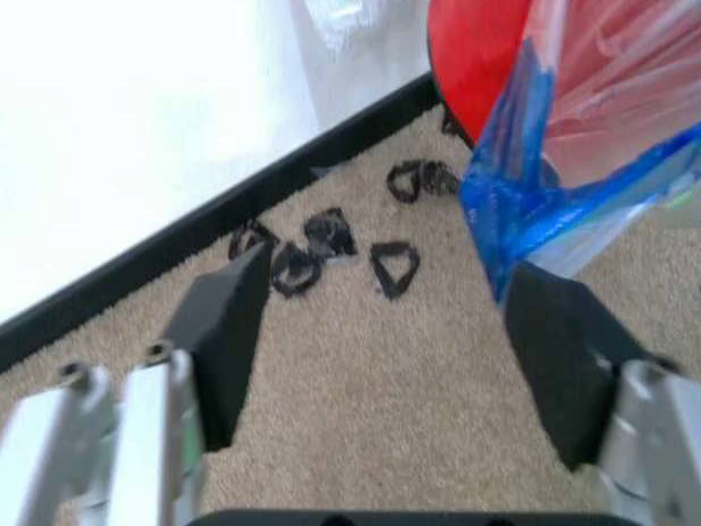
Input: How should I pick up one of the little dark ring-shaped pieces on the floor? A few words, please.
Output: Pinch it gently by the rim
Input: Estimate how far from the lens the spot at pixel x=409, y=422 is. Measure in centimeters. Tell me briefly.
Output: 37.8 centimeters or so.
Input: Find the distance between the baseboard at x=210, y=229 and the spot at pixel x=49, y=39. Measure in centimeters. Tell me briefly.
Output: Close to 22.4 centimeters.
Input: Need the farther of the spot at pixel x=41, y=91 and the baseboard at x=210, y=229 from the camera. Answer in a sentence.
Output: The baseboard at x=210, y=229 is the farther one.
Input: At what distance from the camera does the spot at pixel x=220, y=118 appear? Measure in centimeters. Answer in a sentence.
Output: The depth is 42.2 centimeters.
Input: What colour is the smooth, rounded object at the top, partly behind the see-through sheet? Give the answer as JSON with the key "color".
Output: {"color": "red"}
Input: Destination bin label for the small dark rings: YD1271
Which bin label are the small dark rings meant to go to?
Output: The small dark rings should go to the bin labelled YD1271.
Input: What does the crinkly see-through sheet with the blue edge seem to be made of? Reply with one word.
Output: Plastic
